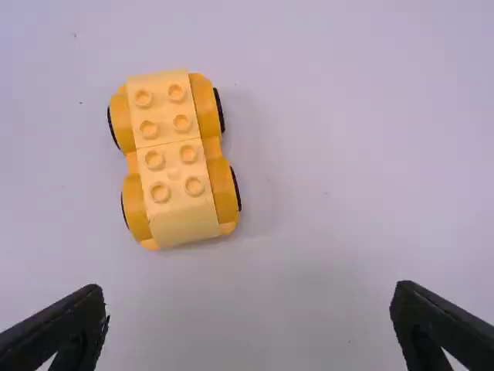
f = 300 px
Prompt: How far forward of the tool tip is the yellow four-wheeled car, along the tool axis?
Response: Approx. 2.7 in.

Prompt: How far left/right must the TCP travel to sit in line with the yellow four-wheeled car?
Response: Left 1.4 in.

